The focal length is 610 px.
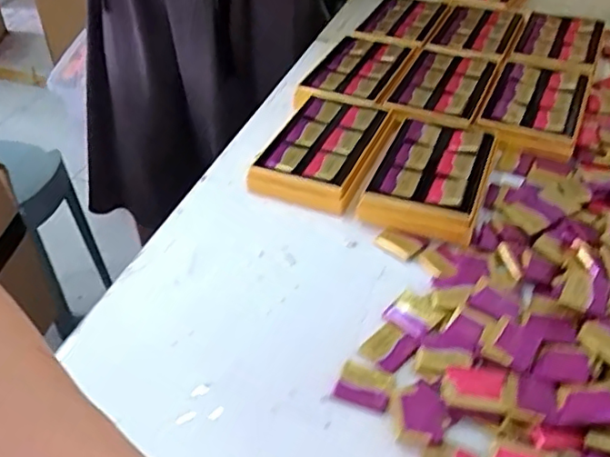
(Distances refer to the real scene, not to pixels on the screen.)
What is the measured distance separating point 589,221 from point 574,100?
20.9cm

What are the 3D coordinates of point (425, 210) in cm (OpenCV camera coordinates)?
(11.0, -1.7, 56.0)

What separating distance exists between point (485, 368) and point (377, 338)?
0.08 m

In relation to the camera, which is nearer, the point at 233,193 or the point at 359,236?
the point at 359,236

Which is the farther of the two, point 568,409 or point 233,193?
point 233,193

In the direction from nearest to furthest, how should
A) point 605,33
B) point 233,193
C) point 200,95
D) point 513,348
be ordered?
point 513,348 → point 233,193 → point 605,33 → point 200,95

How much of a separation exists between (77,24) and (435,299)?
7.602 ft

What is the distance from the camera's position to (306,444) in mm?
431

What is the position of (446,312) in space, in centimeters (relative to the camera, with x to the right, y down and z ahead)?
(11.7, 6.9, 50.9)

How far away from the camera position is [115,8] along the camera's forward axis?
40.91 inches

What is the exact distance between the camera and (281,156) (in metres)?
0.65

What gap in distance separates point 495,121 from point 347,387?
379 millimetres

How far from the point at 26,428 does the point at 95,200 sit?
3.797 ft

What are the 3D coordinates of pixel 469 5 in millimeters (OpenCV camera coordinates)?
(262, -355, 974)

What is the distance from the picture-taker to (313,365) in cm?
47.9

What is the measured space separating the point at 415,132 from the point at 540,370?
31.9 cm

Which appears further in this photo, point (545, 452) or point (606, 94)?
point (606, 94)

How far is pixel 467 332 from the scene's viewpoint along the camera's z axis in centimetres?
48.8

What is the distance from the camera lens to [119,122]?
1.19m

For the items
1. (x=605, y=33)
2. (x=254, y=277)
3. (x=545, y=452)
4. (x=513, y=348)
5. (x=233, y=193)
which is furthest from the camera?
(x=605, y=33)

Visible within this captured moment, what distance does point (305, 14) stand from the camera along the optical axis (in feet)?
3.52

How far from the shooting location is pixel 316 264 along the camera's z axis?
55.1 cm

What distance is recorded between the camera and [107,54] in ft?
3.65
